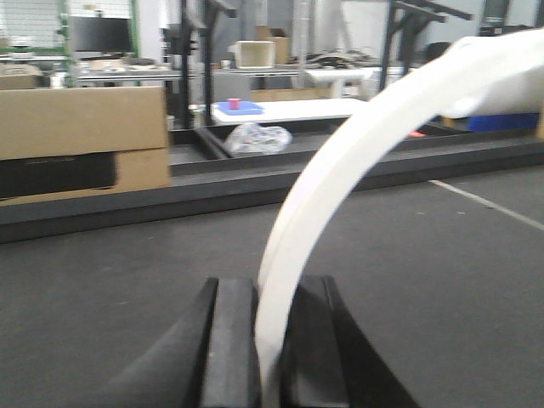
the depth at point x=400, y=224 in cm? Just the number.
96.3

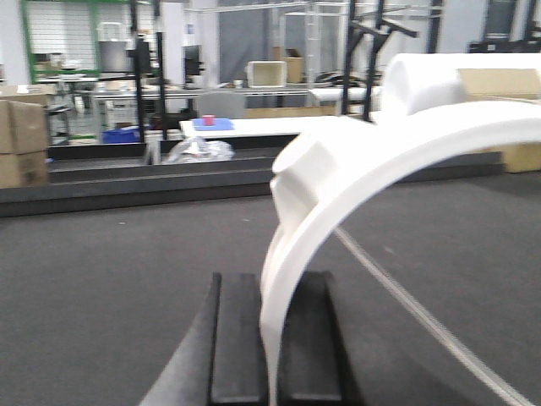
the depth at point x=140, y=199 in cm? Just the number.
114.2

